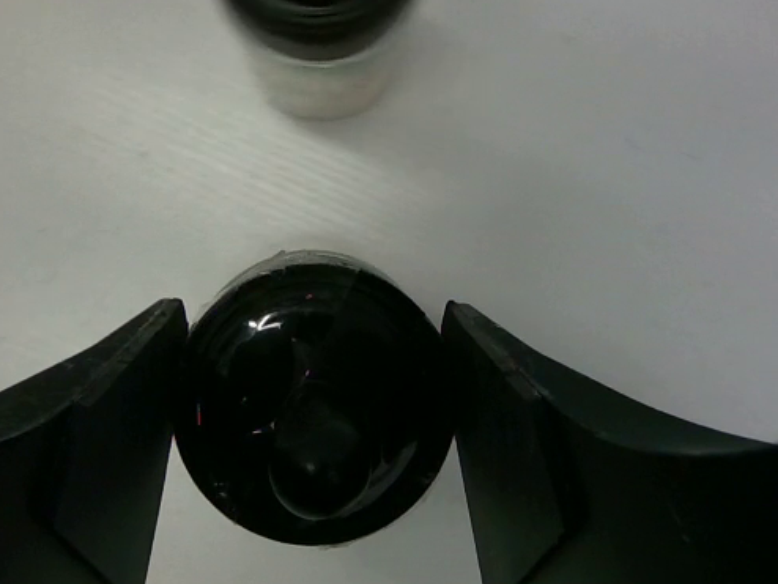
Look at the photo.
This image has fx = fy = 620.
**Question:** Say whether the black-capped jar seen at (315, 427) is less than 6 cm from the pincer tips. Yes or no?
**Answer:** Yes.

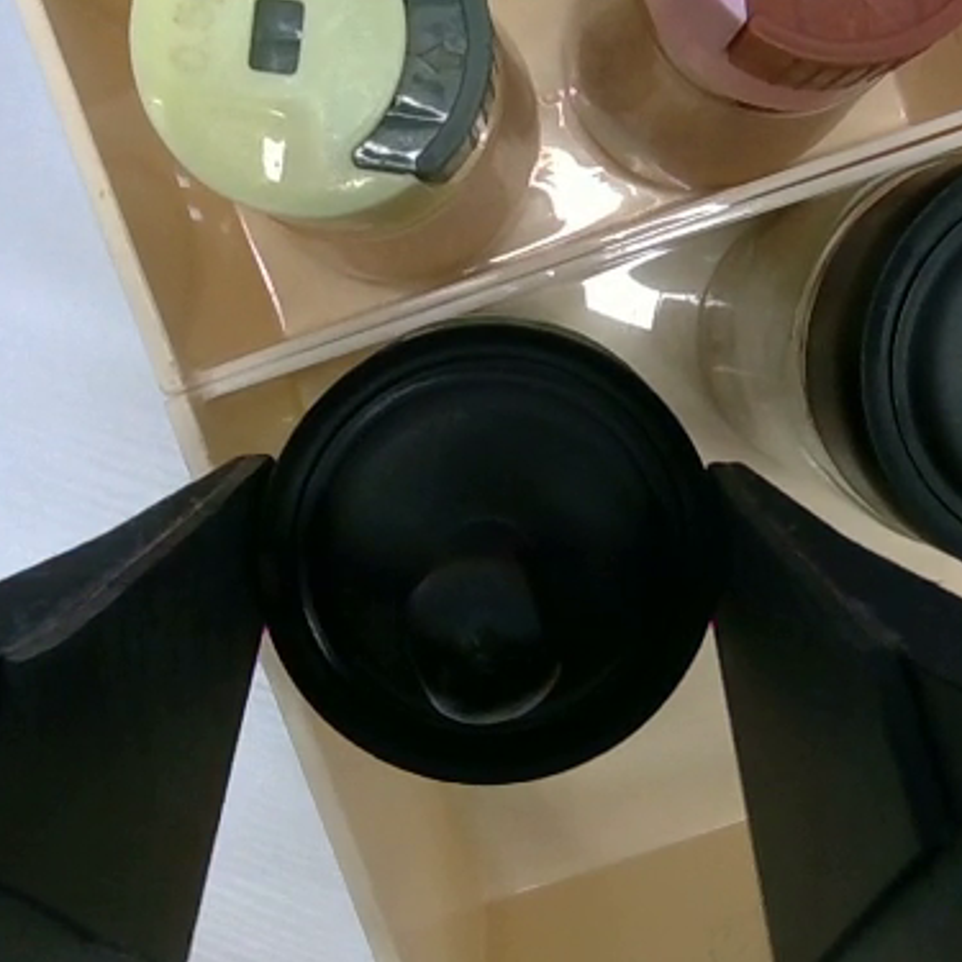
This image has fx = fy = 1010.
**Question:** Say whether the wooden tray seen at (103, 121) is less than 20 cm from the pincer tips. Yes or no?
**Answer:** Yes.

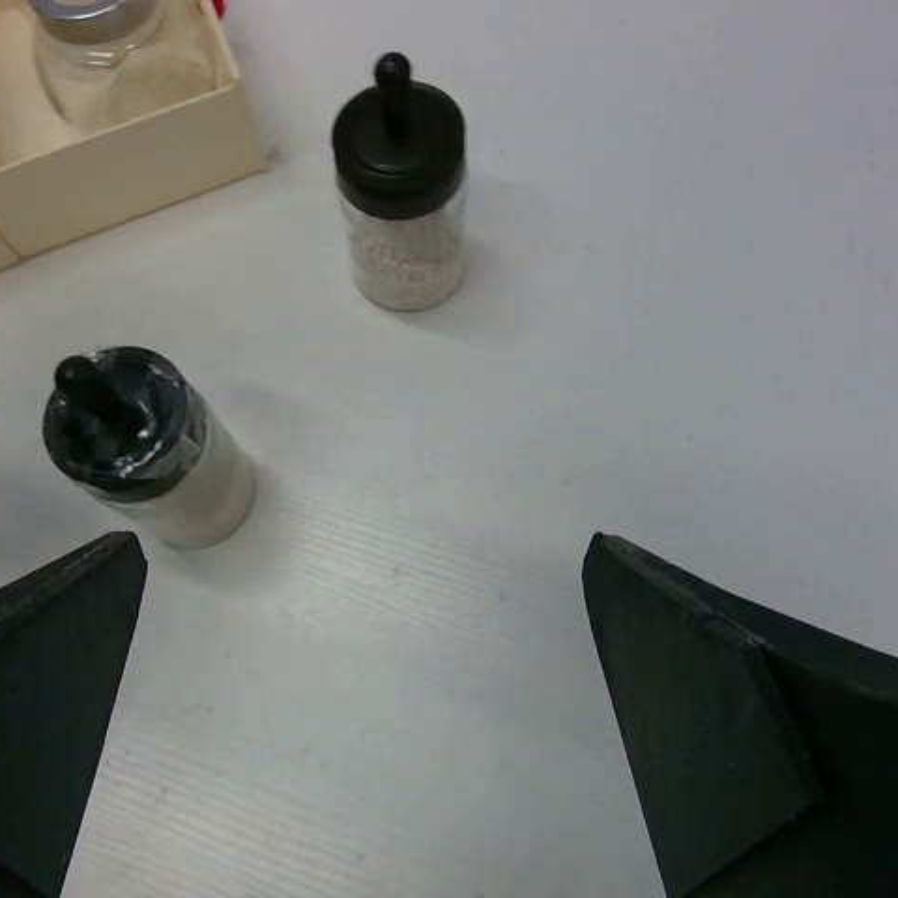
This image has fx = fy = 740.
**Question:** Say whether the pale wooden tray seen at (122, 188) is less than 70 cm from the pincer tips. Yes or no?
**Answer:** Yes.

